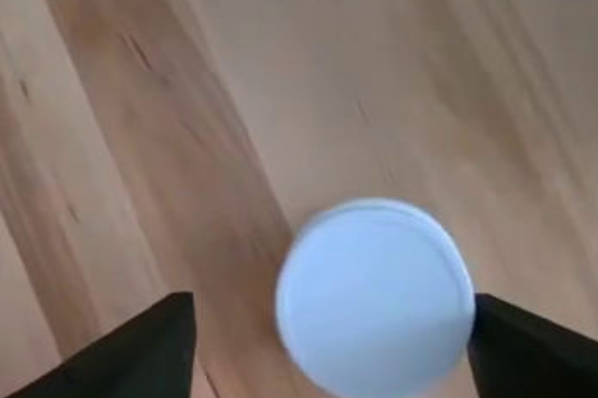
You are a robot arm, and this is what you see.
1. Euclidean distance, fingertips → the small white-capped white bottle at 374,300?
1.5 centimeters, roughly.
